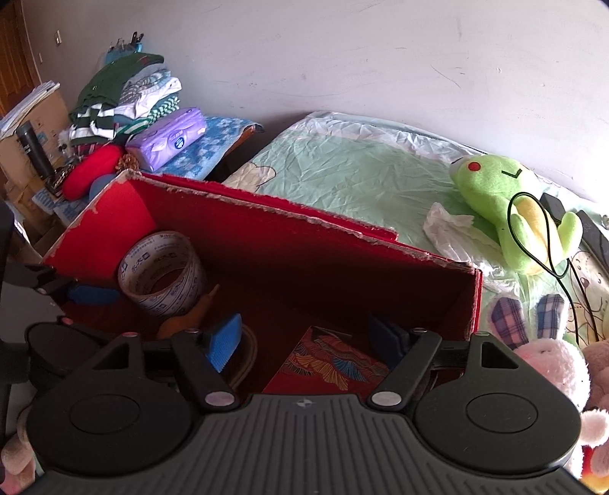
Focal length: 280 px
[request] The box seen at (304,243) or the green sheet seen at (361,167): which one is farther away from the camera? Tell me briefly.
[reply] The green sheet is the farther one.
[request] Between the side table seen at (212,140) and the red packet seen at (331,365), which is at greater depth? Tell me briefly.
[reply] I think the side table.
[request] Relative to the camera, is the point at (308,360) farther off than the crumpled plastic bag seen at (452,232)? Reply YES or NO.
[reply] NO
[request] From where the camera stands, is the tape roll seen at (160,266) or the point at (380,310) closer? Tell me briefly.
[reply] The point at (380,310).
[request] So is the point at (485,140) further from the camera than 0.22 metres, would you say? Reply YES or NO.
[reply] YES
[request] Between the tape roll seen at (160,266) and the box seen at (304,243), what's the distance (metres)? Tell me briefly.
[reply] ~0.208 metres
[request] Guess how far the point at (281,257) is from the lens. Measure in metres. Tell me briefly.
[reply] The point at (281,257) sits about 0.216 metres away.
